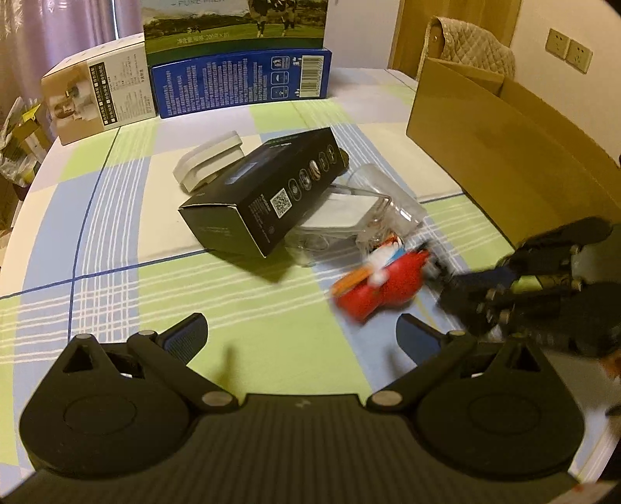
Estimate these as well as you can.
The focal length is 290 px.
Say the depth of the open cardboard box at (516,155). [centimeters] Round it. The open cardboard box at (516,155) sits about 23 cm away.
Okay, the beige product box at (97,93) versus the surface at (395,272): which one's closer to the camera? The surface at (395,272) is nearer.
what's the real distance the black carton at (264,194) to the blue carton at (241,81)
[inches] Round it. Around 12 in.
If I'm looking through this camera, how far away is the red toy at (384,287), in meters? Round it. It's 0.19 m away.
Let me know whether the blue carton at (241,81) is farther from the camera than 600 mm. no
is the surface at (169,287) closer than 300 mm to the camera yes
